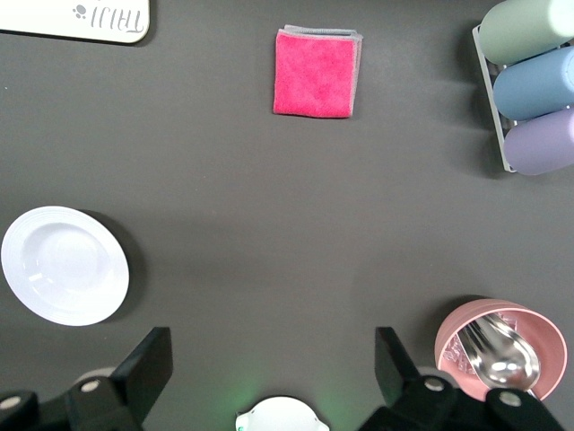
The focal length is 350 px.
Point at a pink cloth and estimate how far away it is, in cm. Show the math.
Pixel: (316, 58)
Endpoints: (314, 117), (319, 29)
Span in pixels = sqrt((319 - 314)**2 + (117 - 29)**2) = 88 px
True span ~ 12.4 cm
Depth = focal length * true span / span in pixels = 350 * 12.4 / 88 = 49.3 cm
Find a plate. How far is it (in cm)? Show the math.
Pixel: (65, 264)
Endpoints: (9, 229), (120, 303)
Span in pixels = sqrt((120 - 9)**2 + (303 - 229)**2) = 133 px
True span ~ 22.2 cm
Depth = focal length * true span / span in pixels = 350 * 22.2 / 133 = 58.4 cm
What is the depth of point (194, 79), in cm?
53.5
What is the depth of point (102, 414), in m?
0.093
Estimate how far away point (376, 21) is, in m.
0.503
